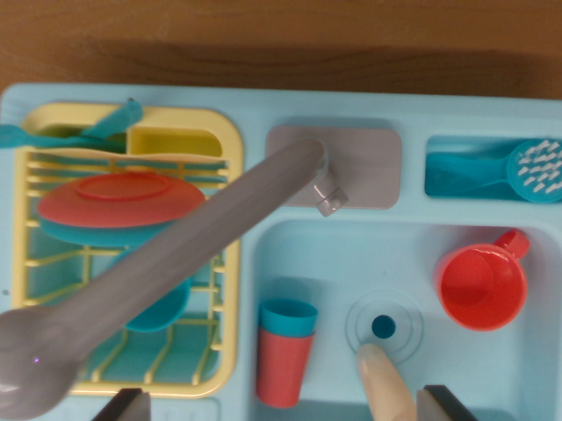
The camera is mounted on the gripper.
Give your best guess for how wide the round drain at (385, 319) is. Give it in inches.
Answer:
About 2.3 in.
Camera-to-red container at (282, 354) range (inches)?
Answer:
I'd estimate 14.7 in.
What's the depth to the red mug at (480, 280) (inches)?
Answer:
I'd say 15.8 in.
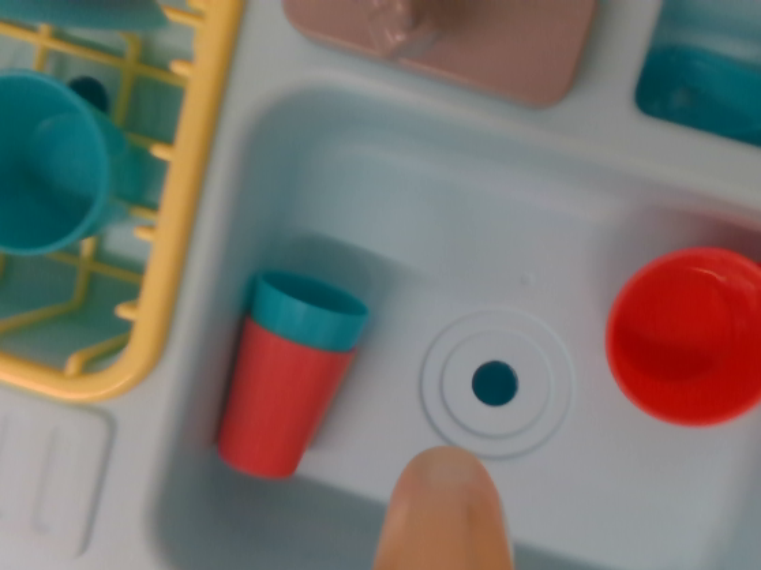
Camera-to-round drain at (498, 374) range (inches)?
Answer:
I'd estimate 12.7 in.
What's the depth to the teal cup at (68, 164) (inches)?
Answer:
I'd say 12.2 in.
